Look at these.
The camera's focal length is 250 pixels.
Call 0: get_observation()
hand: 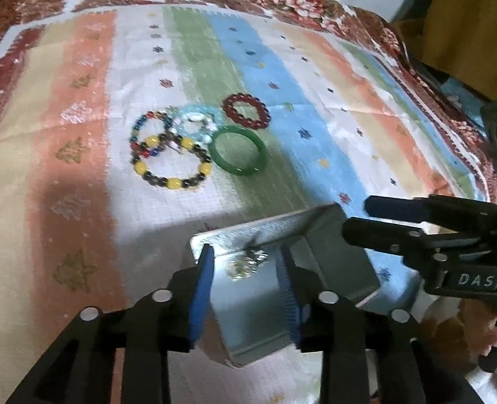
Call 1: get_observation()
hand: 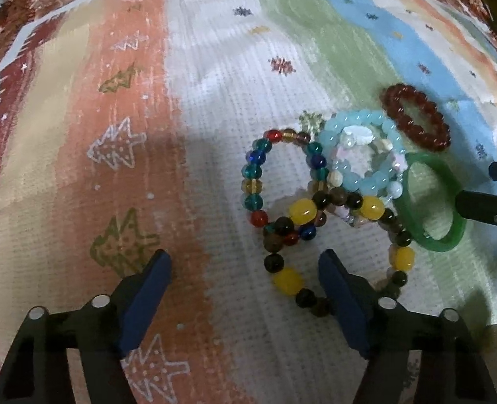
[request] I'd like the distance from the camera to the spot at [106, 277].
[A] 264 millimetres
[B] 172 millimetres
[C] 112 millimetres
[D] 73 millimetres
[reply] C
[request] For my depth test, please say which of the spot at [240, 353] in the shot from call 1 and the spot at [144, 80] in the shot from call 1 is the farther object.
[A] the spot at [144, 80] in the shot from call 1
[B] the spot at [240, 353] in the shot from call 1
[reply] A
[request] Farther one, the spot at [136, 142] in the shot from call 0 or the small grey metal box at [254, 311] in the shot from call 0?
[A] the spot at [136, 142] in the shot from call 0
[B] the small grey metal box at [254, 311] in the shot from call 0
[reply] A
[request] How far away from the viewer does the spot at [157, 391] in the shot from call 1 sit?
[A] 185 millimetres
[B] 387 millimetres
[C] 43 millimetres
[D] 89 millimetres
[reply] D
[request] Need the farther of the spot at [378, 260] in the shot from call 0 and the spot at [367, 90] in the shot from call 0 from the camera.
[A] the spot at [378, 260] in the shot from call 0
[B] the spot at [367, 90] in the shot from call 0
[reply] B
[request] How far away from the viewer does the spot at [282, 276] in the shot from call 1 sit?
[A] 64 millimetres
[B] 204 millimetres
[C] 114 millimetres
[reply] C
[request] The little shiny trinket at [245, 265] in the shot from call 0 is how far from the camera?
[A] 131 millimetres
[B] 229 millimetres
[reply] B
